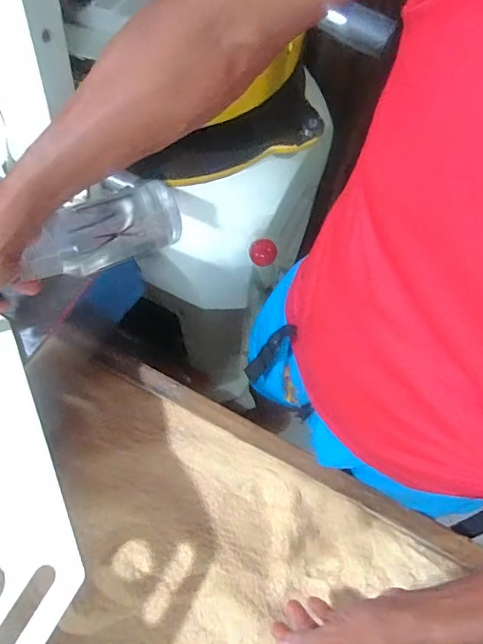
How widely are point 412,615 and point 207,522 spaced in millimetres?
257

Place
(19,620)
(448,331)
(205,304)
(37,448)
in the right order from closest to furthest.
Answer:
(448,331) → (19,620) → (37,448) → (205,304)

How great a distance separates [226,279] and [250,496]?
34.2 cm

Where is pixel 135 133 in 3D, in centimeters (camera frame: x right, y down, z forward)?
(-7.6, -13.6, 33.5)

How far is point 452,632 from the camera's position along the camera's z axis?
36.4cm

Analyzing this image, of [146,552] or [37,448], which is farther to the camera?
[146,552]

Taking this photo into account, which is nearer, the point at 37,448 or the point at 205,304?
the point at 37,448

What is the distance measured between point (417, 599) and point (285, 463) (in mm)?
217

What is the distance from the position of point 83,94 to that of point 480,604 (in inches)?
19.50

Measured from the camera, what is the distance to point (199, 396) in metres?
0.609

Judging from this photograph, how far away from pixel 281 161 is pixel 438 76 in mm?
504

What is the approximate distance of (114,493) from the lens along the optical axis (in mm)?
559

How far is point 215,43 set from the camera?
297 mm

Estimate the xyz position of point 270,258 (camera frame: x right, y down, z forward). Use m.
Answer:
(0.042, -0.088, 0.633)

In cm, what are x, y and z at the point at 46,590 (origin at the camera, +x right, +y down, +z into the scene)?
(-16.4, 22.9, 39.3)

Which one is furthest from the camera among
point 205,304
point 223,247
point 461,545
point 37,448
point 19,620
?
point 205,304

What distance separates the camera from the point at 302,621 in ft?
1.513

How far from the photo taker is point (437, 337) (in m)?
0.247

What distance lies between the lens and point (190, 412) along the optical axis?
602 mm

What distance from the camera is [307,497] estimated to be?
1.902 feet

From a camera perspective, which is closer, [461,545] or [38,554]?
[38,554]

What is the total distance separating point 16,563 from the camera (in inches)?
15.82

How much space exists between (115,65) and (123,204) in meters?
0.158
